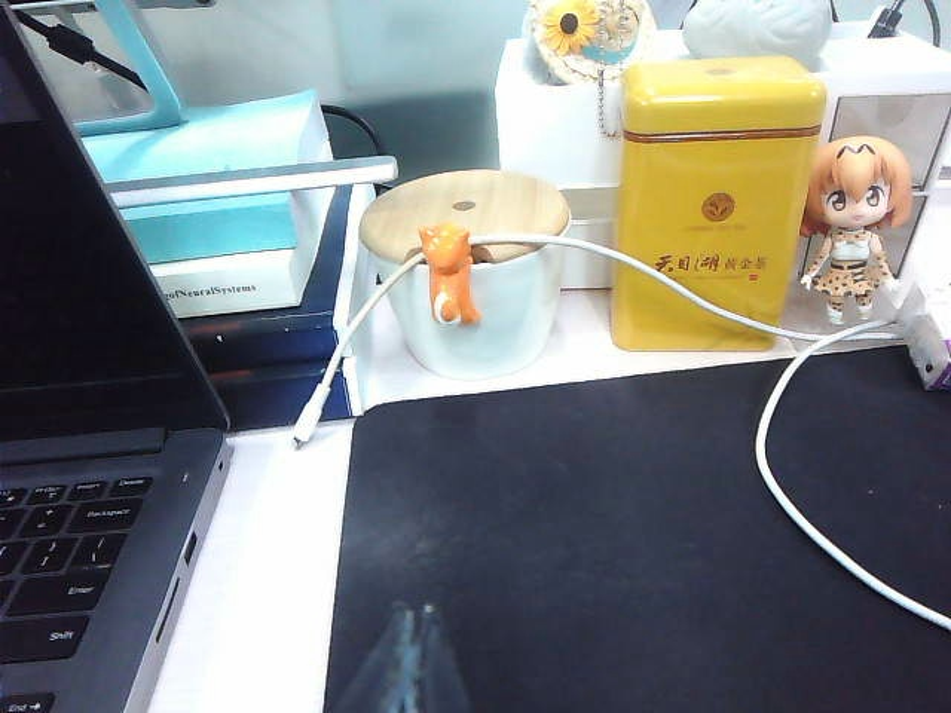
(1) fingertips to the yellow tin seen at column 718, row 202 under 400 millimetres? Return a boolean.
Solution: true
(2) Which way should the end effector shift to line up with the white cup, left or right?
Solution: right
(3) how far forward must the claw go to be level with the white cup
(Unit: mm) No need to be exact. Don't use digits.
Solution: two hundred thirty-one millimetres
